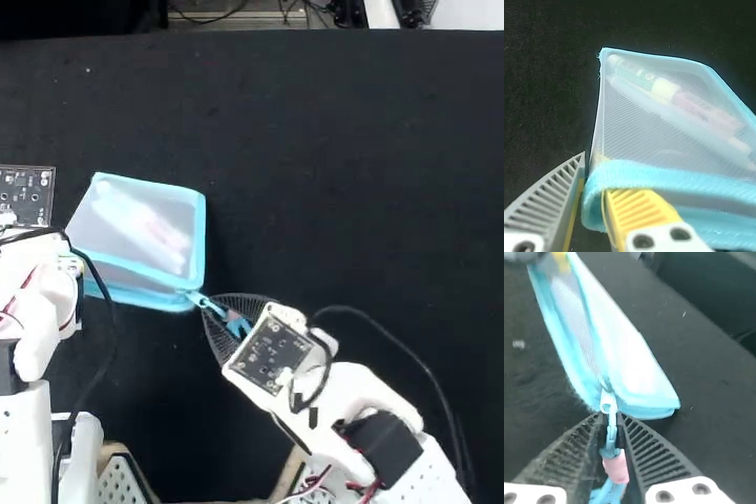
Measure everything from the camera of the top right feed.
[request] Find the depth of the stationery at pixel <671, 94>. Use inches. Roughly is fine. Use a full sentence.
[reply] Seen from the camera, the stationery at pixel <671, 94> lies at a depth of 10 inches.
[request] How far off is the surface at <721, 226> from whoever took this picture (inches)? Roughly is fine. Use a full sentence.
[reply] The distance from the camera to the surface at <721, 226> is 5 inches.
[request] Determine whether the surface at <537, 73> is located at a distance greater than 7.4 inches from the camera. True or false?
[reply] true
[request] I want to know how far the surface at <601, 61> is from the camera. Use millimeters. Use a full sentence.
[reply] The distance between the lens and the surface at <601, 61> is 272 millimeters.
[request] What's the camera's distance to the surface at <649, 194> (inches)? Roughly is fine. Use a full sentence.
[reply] Seen from the camera, the surface at <649, 194> lies at a depth of 4 inches.
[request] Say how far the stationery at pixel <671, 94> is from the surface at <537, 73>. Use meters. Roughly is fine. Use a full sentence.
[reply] Measured point to point, the stationery at pixel <671, 94> and the surface at <537, 73> are 0.17 meters apart.
